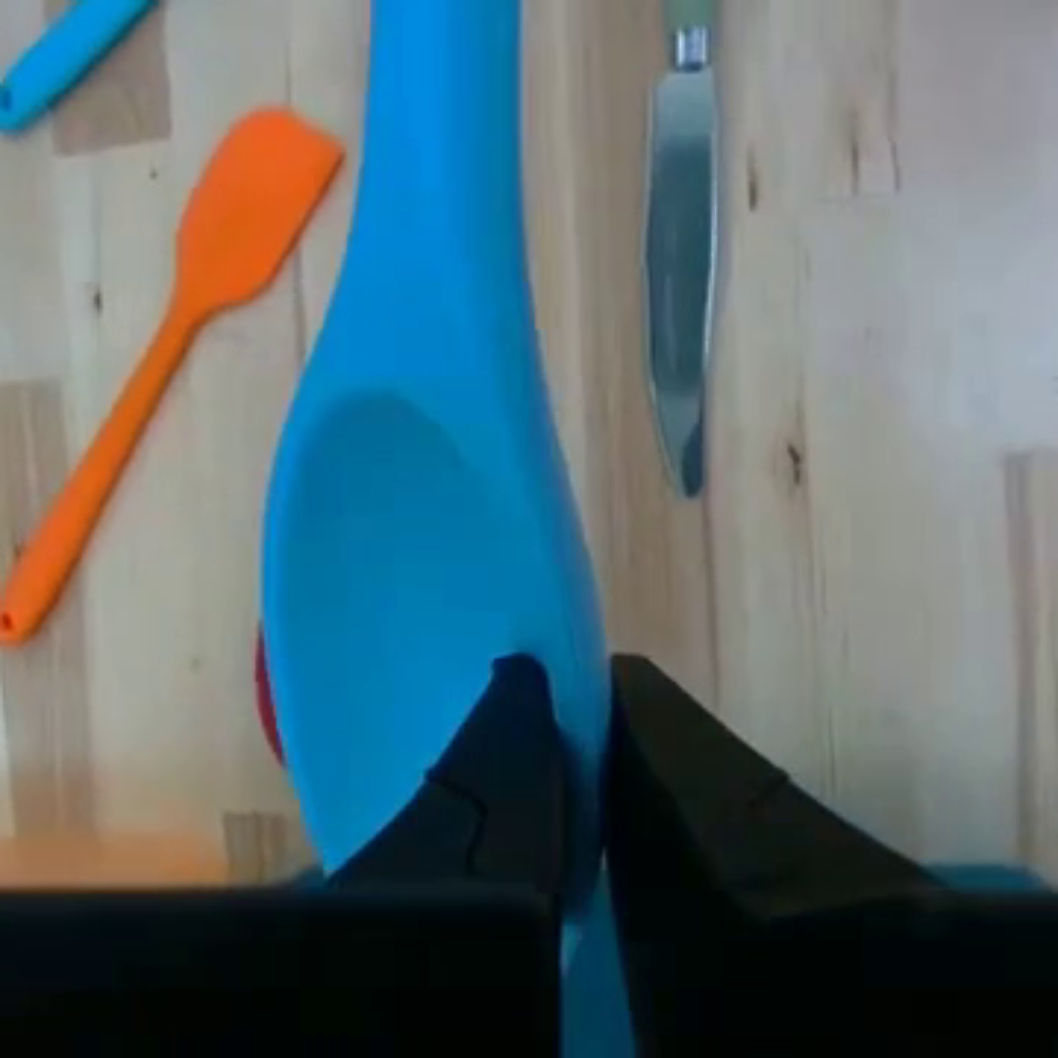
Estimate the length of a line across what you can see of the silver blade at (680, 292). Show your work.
Physical span ≈ 11.6 cm
Edge pixels: (680, 72), (680, 492)
Span in pixels = 492 - 72 = 420 px
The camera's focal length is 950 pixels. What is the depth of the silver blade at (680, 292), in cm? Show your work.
Depth = focal length · physical span / span in pixels = 950 · 11.6 / 420 = 26.2 cm
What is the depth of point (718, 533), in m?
0.269
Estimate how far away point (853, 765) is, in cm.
26.3
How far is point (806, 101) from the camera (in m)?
0.254
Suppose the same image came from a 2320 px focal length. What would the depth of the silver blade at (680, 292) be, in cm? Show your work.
Depth = focal length · physical span / span in pixels = 2320 · 11.6 / 420 = 64.1 cm
